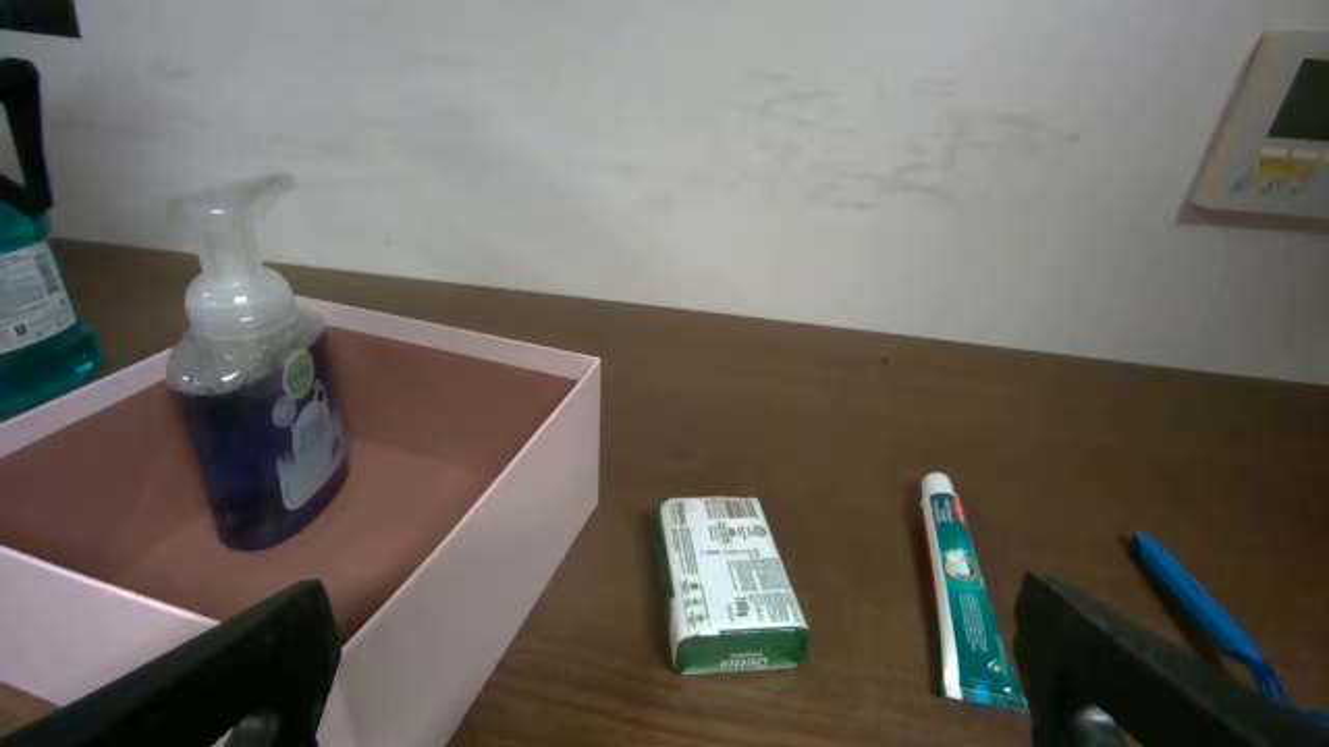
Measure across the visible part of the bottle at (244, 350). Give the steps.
Real size ≈ 16.9 cm
Opposite edges: (210, 190), (286, 539)
Size in pixels = √((286 − 210)² + (539 − 190)²) = 357 px
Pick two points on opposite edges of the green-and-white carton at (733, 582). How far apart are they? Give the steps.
Real size ≈ 5.2 cm
Opposite edges: (670, 590), (786, 576)
Size in pixels = √((786 − 670)² + (590 − 576)²) = 117 px
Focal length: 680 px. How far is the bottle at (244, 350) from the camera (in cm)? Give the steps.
Depth = focal length × real size ÷ size in pixels = 680 × 16.9 ÷ 357 = 32.2 cm
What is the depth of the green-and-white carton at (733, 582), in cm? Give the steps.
Depth = focal length × real size ÷ size in pixels = 680 × 5.2 ÷ 117 = 30.2 cm
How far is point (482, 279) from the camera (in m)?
0.656
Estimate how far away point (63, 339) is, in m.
0.451
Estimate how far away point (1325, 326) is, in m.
0.562
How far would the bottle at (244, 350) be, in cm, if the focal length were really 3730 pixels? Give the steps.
Depth = focal length × real size ÷ size in pixels = 3730 × 16.9 ÷ 357 = 176.6 cm
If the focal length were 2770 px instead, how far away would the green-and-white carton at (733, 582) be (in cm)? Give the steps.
Depth = focal length × real size ÷ size in pixels = 2770 × 5.2 ÷ 117 = 123.1 cm
